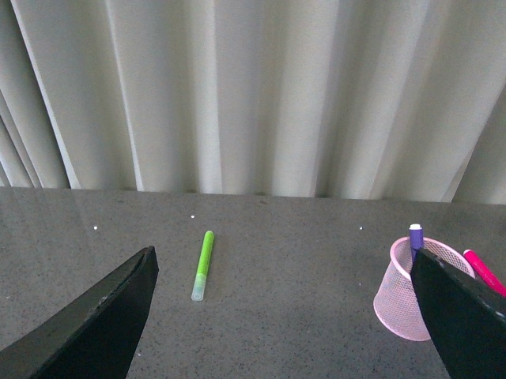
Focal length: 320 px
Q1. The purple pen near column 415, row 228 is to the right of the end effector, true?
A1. yes

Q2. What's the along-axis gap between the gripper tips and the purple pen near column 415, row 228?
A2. 240 millimetres

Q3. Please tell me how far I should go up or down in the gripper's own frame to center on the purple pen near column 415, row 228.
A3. down by 164 millimetres

